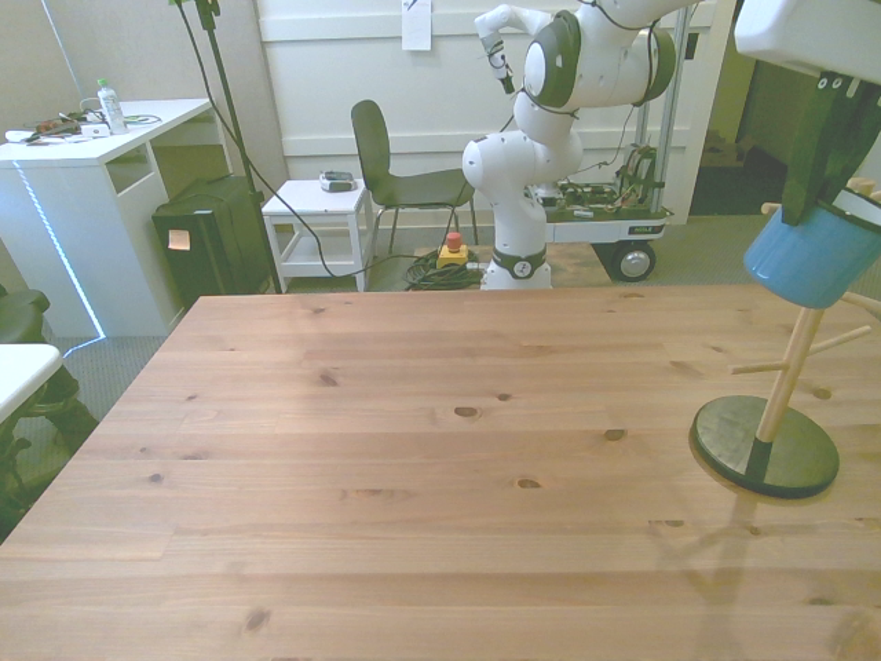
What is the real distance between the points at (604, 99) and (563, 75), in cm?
8.3
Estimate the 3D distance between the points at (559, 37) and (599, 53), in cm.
5.8
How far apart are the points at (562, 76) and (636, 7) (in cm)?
11.7
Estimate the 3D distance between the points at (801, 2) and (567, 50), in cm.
41.7
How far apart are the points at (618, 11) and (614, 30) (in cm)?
3.5
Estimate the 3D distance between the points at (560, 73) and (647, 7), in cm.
12.7
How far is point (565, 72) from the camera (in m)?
0.72
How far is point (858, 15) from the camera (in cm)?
34.4
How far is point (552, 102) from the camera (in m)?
0.77
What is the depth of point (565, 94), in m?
0.75
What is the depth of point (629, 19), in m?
0.67
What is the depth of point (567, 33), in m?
0.71
